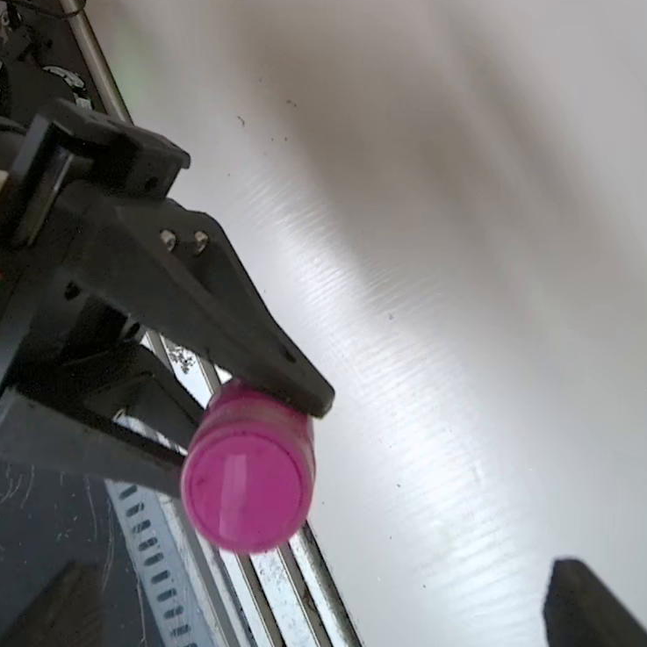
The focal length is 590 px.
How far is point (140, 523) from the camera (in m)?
0.38
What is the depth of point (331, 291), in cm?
32.4
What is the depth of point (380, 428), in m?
0.31
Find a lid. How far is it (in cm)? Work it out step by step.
Location: (239, 487)
Edges: (232, 425), (262, 551)
Apparent size = √((262 - 232)² + (551 - 425)²) = 130 px
Actual size ≈ 3.1 cm
Depth = focal length × actual size / apparent size = 590 × 3.1 / 130 = 14.1 cm
